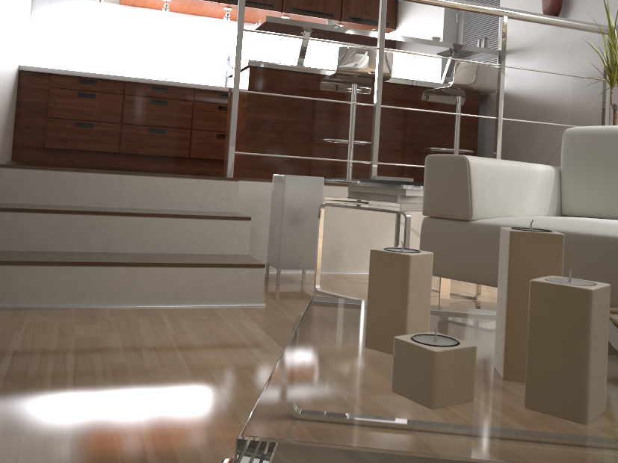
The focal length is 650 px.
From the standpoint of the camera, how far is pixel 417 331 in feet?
3.01

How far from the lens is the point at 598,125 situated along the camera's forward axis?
12.9 feet

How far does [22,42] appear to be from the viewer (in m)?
5.47

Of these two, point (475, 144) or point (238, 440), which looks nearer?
point (238, 440)

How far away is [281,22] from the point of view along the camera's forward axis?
13.9 ft

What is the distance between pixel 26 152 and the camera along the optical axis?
5.55m

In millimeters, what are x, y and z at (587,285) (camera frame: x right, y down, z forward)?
(294, 56, 699)

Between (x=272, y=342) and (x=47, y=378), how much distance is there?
2.08ft

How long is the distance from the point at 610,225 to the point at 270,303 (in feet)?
4.00

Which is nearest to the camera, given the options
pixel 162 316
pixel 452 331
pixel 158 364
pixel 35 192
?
pixel 452 331

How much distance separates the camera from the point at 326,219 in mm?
3293

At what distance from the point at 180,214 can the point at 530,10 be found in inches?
128

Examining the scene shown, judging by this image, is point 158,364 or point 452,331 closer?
point 452,331

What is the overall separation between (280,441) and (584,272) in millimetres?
1381

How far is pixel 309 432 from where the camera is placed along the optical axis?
0.63 meters

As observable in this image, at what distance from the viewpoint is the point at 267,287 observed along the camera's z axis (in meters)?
2.82

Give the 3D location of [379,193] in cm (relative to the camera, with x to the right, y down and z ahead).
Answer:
(28, -15, 261)

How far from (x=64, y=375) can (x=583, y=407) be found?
3.94 ft

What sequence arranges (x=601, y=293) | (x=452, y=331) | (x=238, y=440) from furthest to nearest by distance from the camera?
(x=452, y=331)
(x=601, y=293)
(x=238, y=440)

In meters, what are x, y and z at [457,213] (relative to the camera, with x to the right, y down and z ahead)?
(0.46, -0.06, 2.04)

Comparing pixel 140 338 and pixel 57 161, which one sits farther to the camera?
pixel 57 161

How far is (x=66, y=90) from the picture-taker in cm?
557

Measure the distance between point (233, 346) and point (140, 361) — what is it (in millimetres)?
281
